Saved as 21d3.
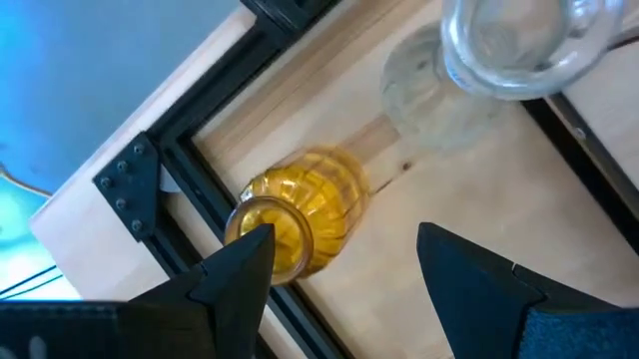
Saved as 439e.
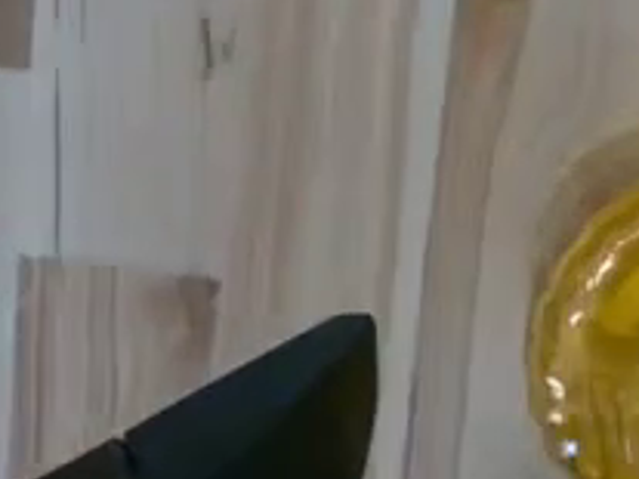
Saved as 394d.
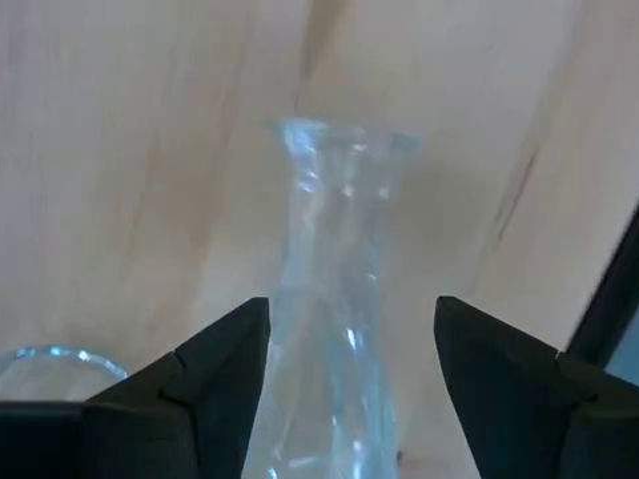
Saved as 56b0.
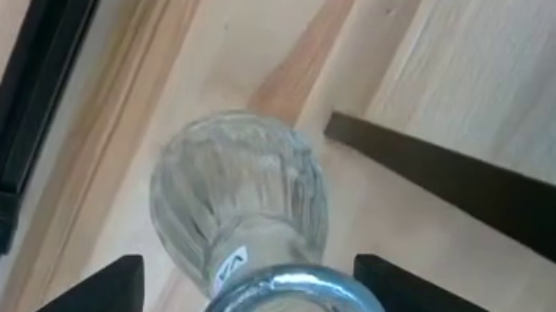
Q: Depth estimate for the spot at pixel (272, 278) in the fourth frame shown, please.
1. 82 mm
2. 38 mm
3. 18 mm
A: 1. 82 mm
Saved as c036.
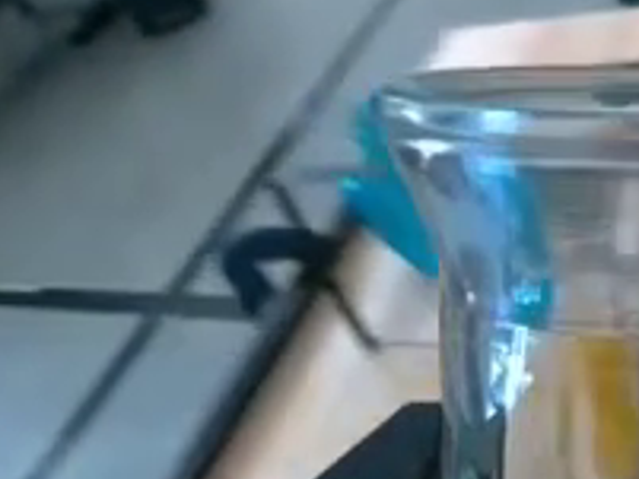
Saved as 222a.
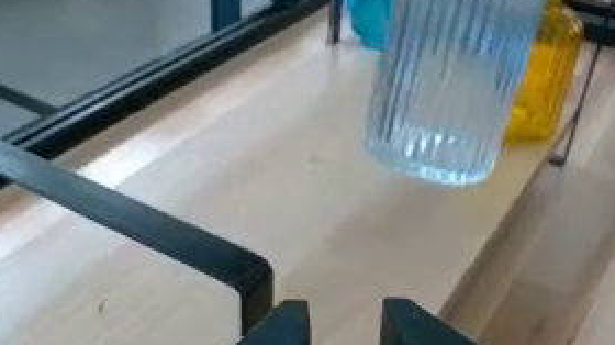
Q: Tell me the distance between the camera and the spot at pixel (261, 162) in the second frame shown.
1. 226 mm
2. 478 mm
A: 1. 226 mm
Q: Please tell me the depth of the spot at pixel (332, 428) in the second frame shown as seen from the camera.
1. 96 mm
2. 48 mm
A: 1. 96 mm
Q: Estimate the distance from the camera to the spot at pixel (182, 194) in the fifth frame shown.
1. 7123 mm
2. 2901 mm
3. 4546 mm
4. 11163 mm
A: 2. 2901 mm
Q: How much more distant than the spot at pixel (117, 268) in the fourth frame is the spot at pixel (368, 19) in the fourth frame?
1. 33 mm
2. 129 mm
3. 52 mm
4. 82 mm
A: 2. 129 mm
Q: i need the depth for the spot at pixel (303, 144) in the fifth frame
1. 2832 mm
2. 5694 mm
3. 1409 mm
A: 1. 2832 mm
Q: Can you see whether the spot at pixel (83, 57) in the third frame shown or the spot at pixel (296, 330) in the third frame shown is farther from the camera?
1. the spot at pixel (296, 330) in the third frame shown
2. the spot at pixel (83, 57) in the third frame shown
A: 1. the spot at pixel (296, 330) in the third frame shown
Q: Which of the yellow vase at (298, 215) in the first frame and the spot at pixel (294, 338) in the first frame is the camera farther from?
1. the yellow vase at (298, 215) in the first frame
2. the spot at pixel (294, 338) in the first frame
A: 2. the spot at pixel (294, 338) in the first frame
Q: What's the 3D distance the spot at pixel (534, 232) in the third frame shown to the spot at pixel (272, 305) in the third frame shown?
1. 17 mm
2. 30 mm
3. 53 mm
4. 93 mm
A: 4. 93 mm
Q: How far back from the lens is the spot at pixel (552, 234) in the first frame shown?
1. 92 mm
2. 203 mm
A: 2. 203 mm
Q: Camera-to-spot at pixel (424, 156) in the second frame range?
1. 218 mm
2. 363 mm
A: 1. 218 mm
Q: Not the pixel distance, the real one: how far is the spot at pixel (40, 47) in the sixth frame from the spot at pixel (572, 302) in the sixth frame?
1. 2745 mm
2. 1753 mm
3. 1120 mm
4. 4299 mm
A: 1. 2745 mm
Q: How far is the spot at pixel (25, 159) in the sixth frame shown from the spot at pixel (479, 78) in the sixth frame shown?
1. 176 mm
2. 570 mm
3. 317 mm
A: 1. 176 mm
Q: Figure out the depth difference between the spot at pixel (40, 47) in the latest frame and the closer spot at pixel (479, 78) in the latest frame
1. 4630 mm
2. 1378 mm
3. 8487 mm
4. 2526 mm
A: 4. 2526 mm
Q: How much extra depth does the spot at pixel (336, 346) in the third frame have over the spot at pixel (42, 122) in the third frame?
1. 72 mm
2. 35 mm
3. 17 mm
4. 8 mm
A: 2. 35 mm
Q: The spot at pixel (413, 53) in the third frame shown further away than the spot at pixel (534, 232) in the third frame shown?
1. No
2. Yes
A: 1. No
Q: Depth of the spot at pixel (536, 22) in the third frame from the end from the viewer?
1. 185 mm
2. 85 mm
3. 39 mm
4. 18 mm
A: 1. 185 mm
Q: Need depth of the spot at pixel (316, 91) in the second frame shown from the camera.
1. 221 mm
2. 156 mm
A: 1. 221 mm
